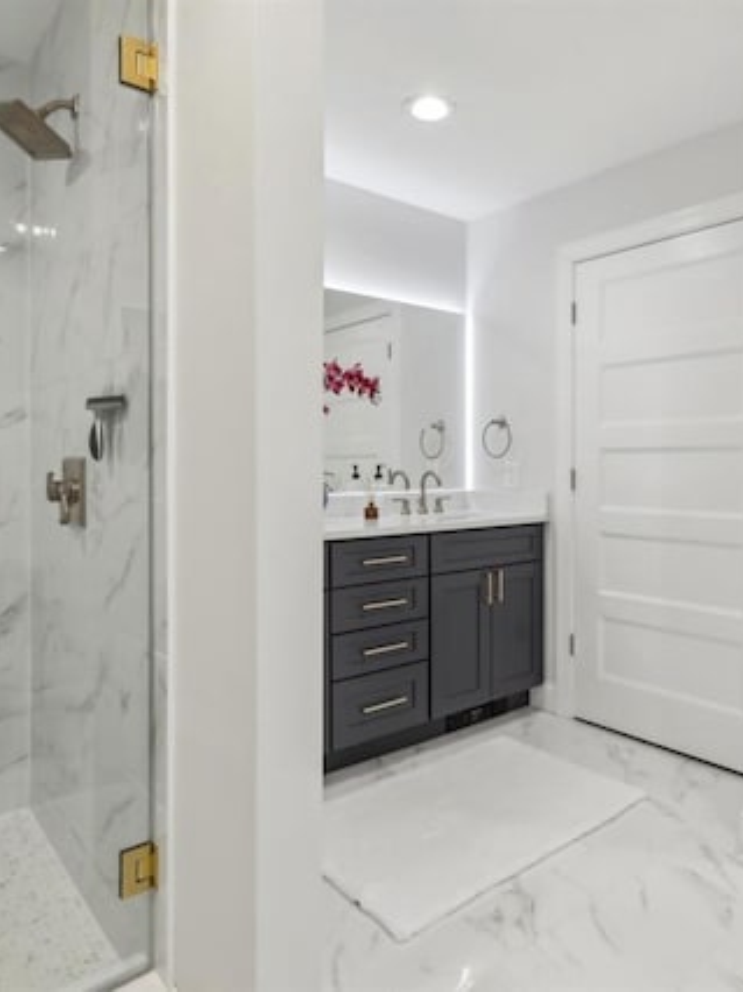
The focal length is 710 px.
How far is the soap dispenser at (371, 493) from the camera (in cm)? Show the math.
Endpoints: (376, 465), (370, 523)
Actual span ≈ 25.7 cm
Apparent span = √((376 - 370)² + (523 - 465)²) = 58 px
Distance = focal length · actual span / apparent span = 710 · 25.7 / 58 = 314.6 cm
